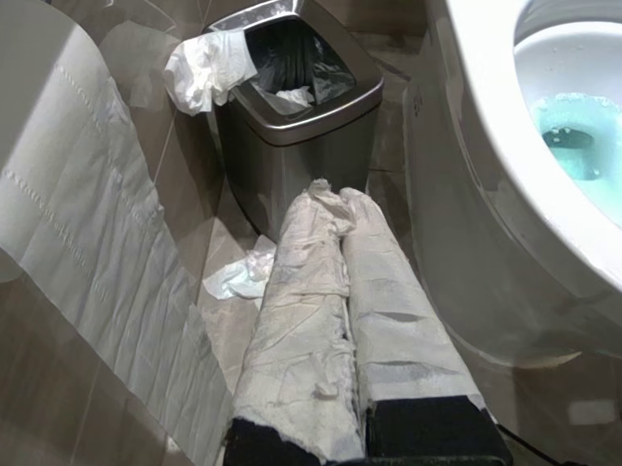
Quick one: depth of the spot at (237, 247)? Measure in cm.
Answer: 90.8 centimeters
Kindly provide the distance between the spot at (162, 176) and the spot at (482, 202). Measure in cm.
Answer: 37.0 centimeters
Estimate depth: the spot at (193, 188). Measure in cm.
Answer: 78.3 centimeters
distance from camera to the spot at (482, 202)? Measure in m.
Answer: 0.506 meters
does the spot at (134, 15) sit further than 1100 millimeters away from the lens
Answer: no
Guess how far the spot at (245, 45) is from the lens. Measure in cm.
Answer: 65.6 centimeters
